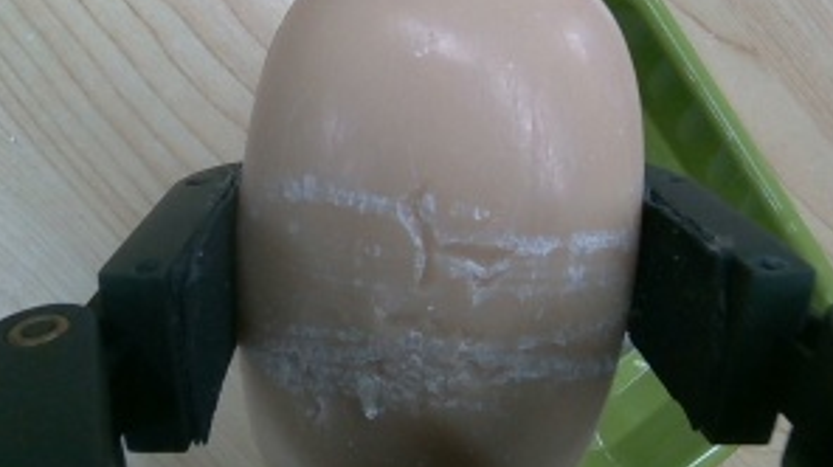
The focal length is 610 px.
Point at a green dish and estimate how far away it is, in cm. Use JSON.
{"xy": [648, 459], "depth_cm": 17.0}
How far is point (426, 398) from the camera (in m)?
0.079
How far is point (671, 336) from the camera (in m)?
0.082
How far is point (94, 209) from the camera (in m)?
0.168
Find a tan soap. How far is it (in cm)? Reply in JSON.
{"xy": [440, 184], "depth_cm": 7.5}
